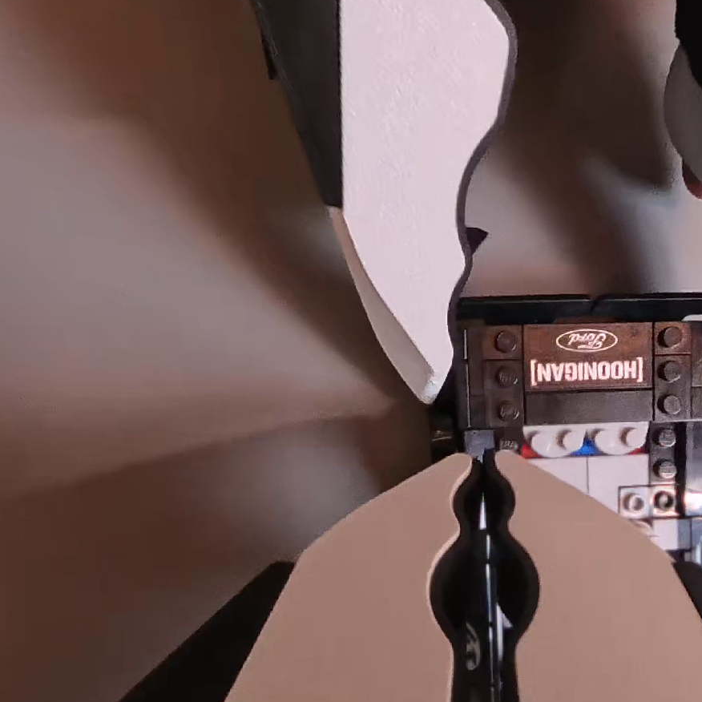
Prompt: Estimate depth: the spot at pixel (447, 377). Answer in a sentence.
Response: The spot at pixel (447, 377) sits 6.2 inches from the camera.

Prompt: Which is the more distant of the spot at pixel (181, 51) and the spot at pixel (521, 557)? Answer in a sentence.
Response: Of the spot at pixel (181, 51) and the spot at pixel (521, 557), the one with the larger depth is the spot at pixel (181, 51).

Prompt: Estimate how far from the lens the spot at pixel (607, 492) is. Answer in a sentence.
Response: From the viewpoint of this photo, the spot at pixel (607, 492) is 5.9 inches away.

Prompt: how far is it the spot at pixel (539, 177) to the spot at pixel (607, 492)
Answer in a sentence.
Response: The spot at pixel (607, 492) lies at a distance from the spot at pixel (539, 177) of about 3.4 inches.

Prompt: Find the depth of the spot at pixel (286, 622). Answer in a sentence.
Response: The distance from the camera to the spot at pixel (286, 622) comes out to 3.3 inches.

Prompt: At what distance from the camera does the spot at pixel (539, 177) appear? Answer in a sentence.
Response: From the viewpoint of this photo, the spot at pixel (539, 177) is 7.1 inches away.

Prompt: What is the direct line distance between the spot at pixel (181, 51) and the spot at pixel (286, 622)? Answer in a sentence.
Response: The real-world distance between the spot at pixel (181, 51) and the spot at pixel (286, 622) is approximately 6.0 inches.

